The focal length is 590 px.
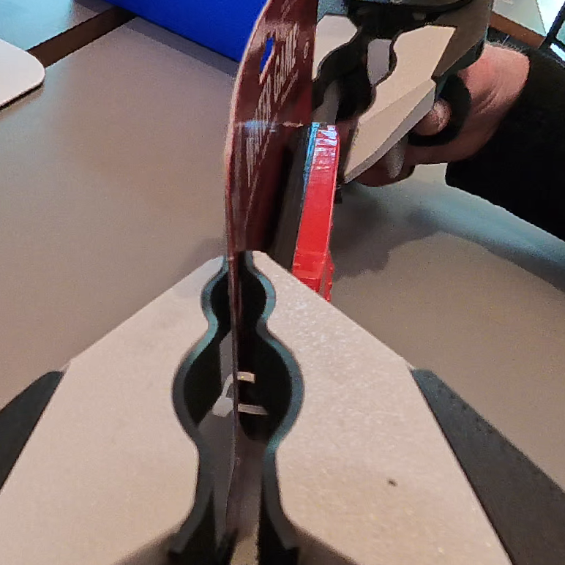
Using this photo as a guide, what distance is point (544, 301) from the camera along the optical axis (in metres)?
0.40

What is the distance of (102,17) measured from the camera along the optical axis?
47.6 cm

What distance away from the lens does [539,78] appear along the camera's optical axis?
394mm

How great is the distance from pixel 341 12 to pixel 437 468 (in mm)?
304

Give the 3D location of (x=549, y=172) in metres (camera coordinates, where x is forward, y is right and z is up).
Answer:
(0.408, 0.173, 0.070)

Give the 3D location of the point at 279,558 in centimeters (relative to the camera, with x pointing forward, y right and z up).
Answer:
(7.2, -0.1, -3.5)

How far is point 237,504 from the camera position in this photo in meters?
0.21

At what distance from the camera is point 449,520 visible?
0.232ft

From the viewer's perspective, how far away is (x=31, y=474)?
73mm

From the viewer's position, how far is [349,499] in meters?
0.07

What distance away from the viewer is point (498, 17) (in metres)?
1.56

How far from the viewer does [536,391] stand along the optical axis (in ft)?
1.06

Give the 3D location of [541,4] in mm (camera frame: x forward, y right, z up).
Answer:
(3327, 1348, 1448)
